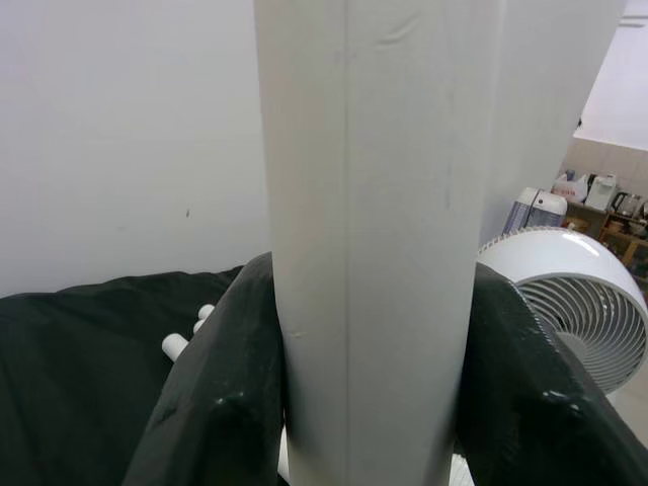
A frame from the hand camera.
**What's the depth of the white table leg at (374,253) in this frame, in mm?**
~57mm.

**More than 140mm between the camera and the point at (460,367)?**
No.

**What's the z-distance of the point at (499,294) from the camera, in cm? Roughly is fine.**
~7cm.

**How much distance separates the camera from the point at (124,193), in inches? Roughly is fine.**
~23in.

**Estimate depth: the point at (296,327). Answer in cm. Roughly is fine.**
~6cm.

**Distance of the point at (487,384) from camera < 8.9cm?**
Yes.

